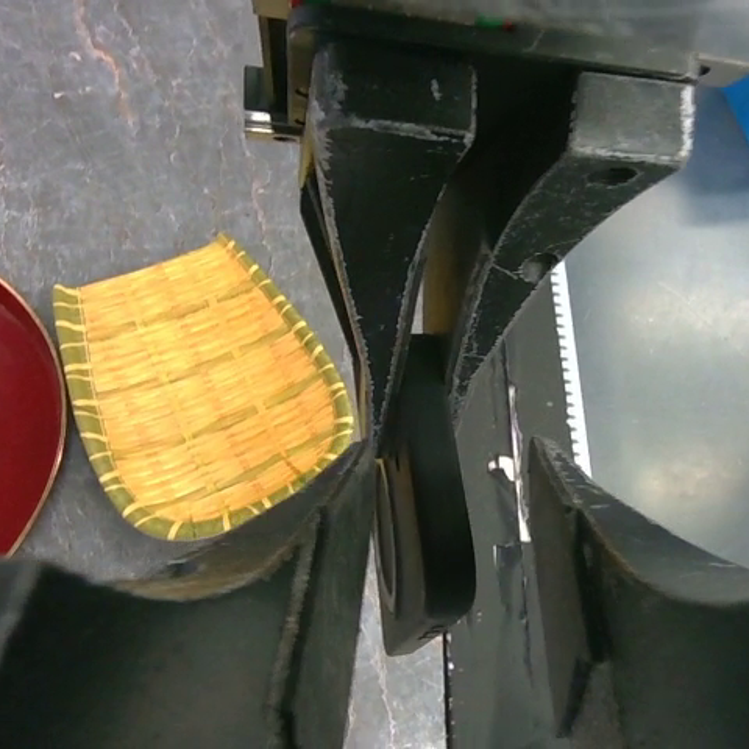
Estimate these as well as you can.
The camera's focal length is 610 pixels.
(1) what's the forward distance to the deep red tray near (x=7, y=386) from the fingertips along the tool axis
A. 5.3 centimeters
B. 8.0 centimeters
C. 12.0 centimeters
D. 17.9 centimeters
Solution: D
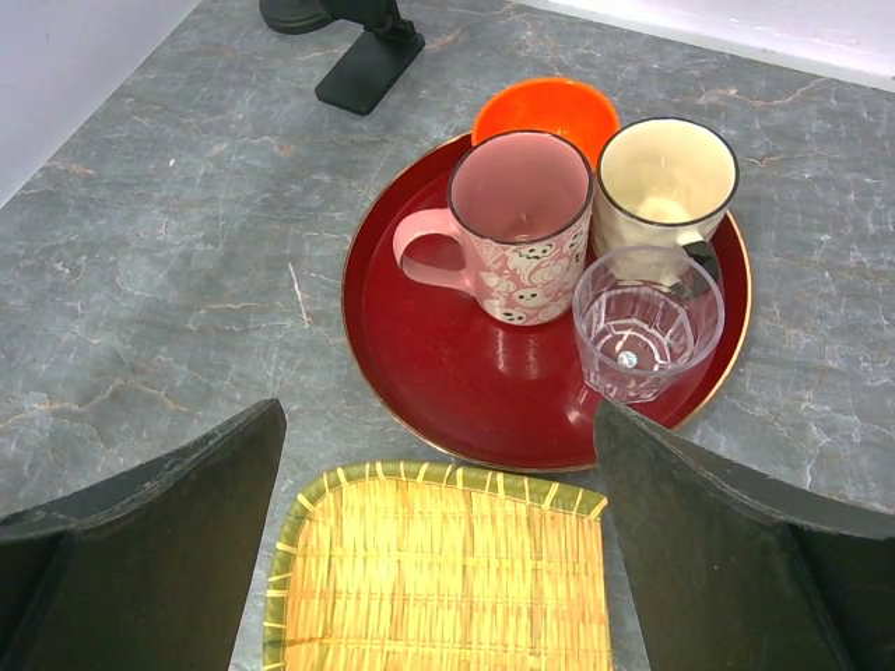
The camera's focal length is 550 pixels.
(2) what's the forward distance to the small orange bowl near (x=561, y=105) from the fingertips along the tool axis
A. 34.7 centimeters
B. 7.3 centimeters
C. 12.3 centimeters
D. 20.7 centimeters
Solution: A
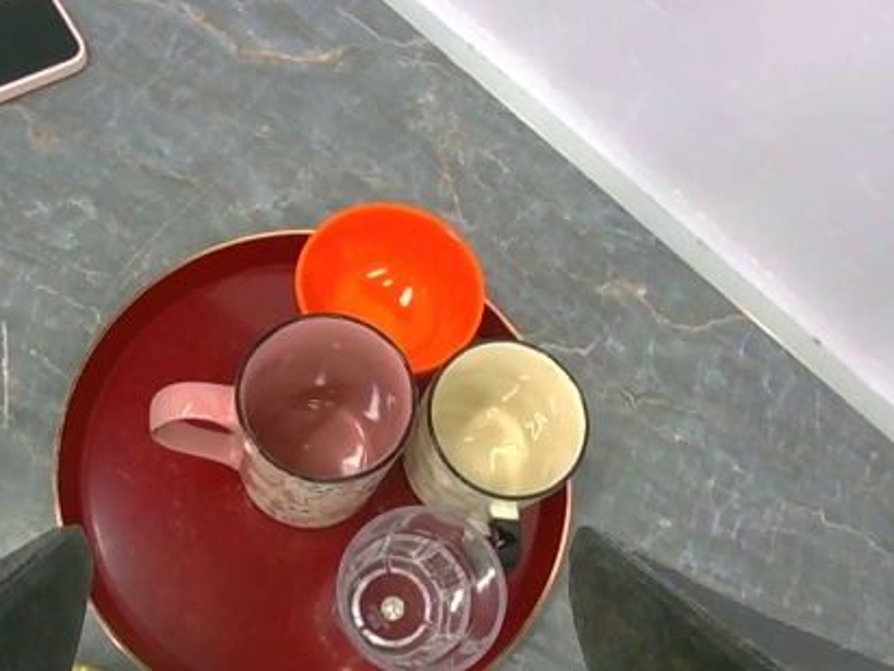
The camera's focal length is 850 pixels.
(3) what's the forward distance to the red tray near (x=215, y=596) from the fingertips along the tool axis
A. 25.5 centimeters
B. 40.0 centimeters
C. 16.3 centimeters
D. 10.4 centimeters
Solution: C
